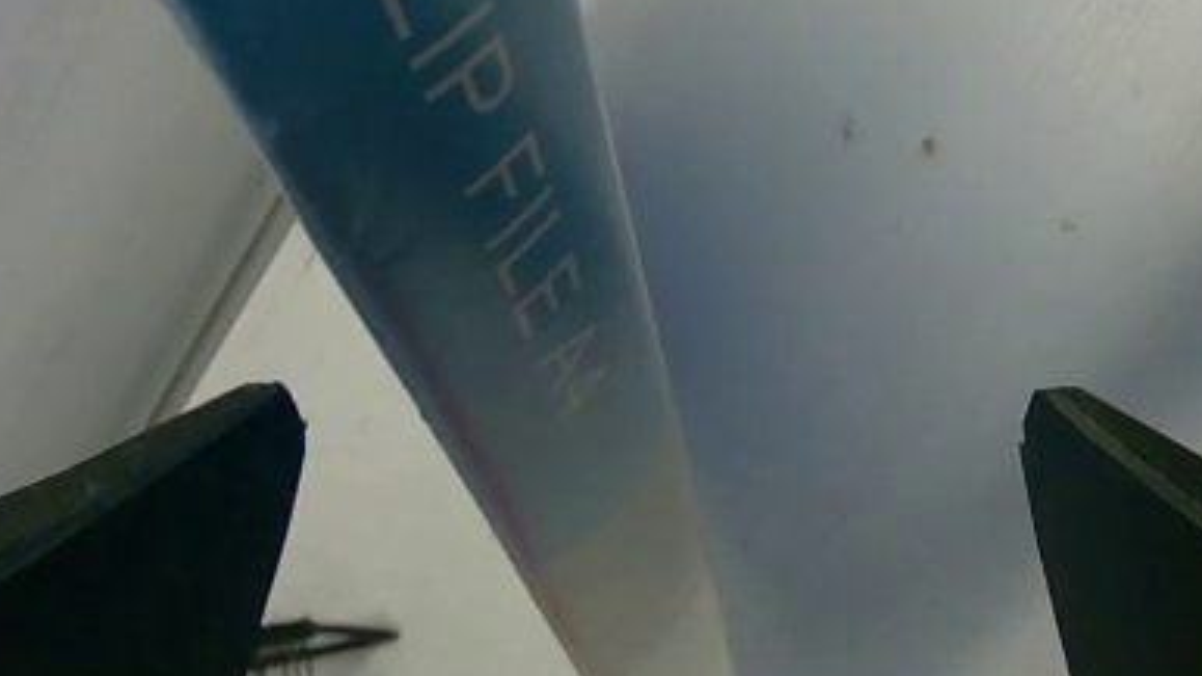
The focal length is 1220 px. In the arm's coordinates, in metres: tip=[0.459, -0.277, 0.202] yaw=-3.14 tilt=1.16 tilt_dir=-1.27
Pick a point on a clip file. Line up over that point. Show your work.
Clip file: pixel (481, 235)
Where the gripper would land: (1117, 455)
Gap right in the picture ≈ 0.004 m
Gap up in the picture ≈ 0.016 m
Picture right, in the arm's axes = (cos(yaw), sin(yaw)) = (cos(-3.14), sin(-3.14)) = (-1.000, -0.002)
Picture up, in the arm's axes = (-sin(yaw), cos(yaw)) = (0.002, -1.000)
Move = gap right · picture right + gap up · picture up = 0.004 · (-1.000, -0.002) + 0.016 · (0.002, -1.000) = (-0.004, -0.016) m
New position = tip + move = (0.459, -0.277) + (-0.004, -0.016) = (0.455, -0.293) m
Length of the move = √((-0.004)² + (-0.016)²) = 0.016 m
Lined up before the move (within 0.02 m)? 0.016 < 0.02, so yes
